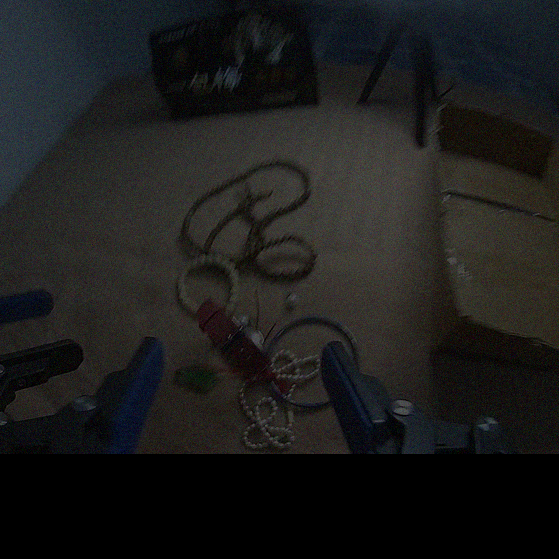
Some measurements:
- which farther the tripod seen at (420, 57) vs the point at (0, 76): The point at (0, 76).
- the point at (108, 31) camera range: 59 centimetres.
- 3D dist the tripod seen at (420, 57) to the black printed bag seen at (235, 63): 25 centimetres.
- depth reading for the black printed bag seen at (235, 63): 40 centimetres.
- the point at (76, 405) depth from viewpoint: 6 centimetres.
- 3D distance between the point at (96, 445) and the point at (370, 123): 43 centimetres.
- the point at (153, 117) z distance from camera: 49 centimetres.
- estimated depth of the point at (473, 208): 28 centimetres.
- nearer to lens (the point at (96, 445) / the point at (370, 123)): The point at (96, 445).
